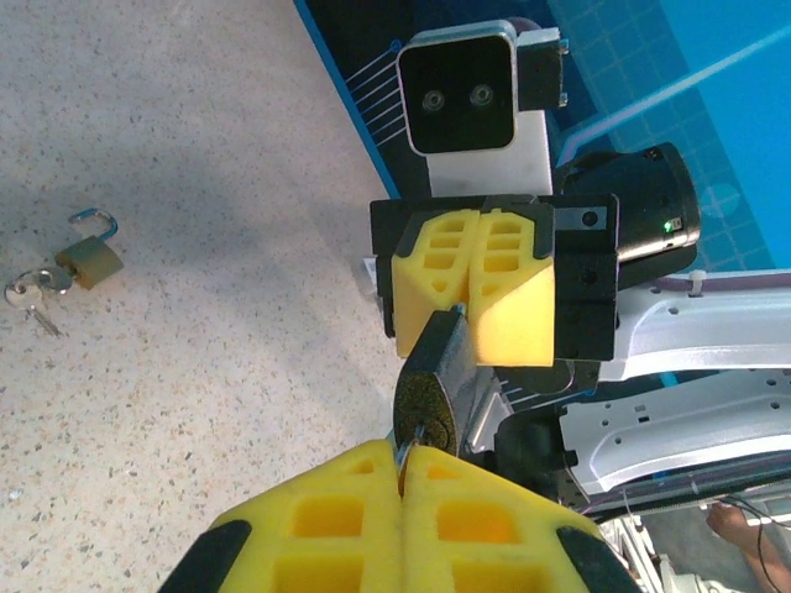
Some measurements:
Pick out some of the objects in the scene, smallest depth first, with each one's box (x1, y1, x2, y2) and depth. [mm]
silver key: [5, 282, 62, 337]; 239 mm
silver key: [31, 266, 73, 295]; 251 mm
brass padlock: [56, 208, 124, 289]; 264 mm

